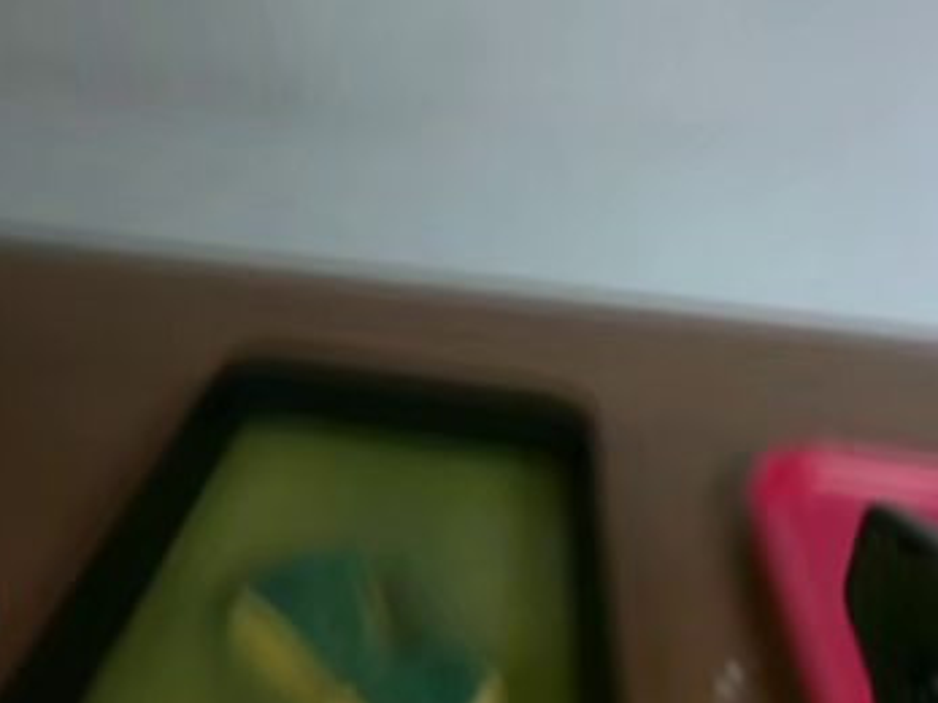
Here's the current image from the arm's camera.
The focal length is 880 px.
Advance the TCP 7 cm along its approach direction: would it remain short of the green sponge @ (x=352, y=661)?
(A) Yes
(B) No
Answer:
A
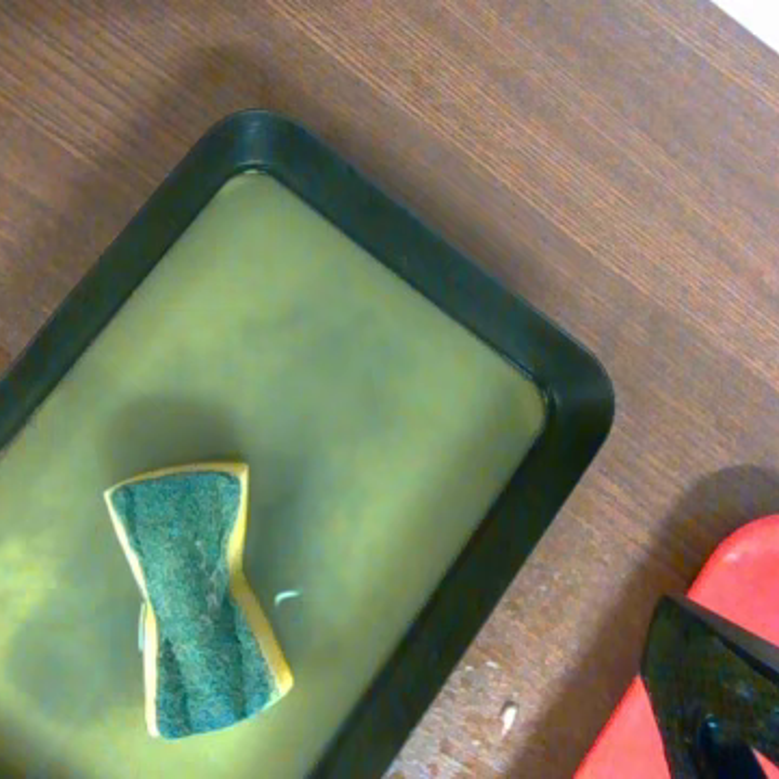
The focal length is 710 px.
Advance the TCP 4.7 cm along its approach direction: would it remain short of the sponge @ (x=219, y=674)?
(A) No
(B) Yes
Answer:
B
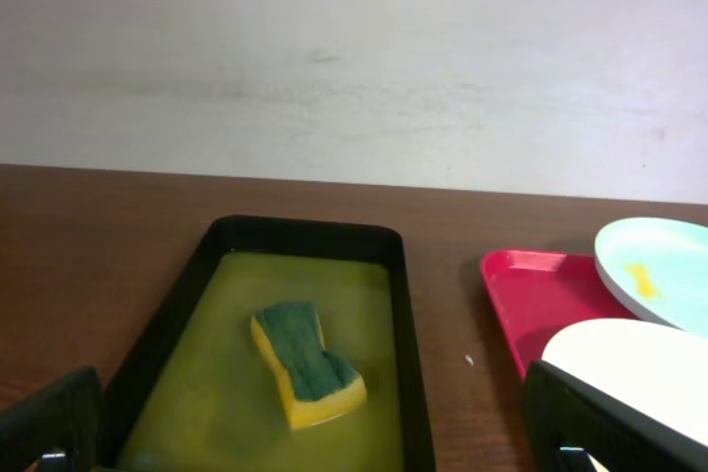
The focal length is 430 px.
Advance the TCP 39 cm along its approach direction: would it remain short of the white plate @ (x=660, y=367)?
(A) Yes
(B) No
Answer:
B
